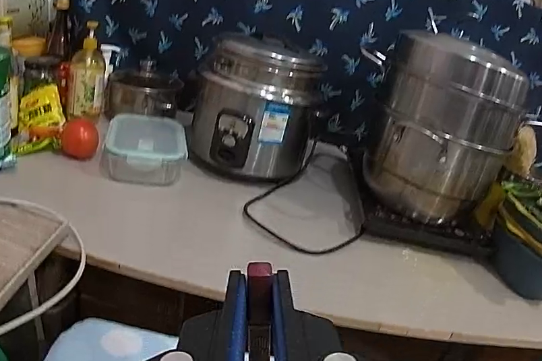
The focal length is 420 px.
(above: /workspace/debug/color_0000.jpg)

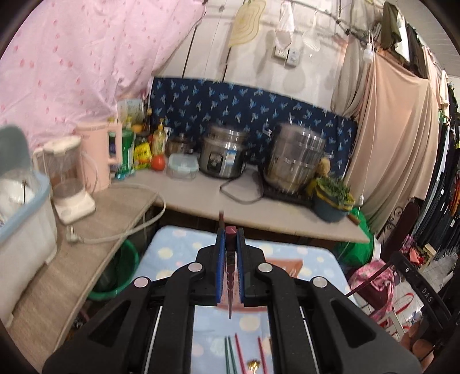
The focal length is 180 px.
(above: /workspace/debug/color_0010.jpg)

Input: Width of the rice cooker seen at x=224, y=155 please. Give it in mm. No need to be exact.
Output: around 221 mm
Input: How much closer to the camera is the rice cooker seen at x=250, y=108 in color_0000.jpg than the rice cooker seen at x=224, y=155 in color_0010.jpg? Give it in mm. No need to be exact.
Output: 128 mm
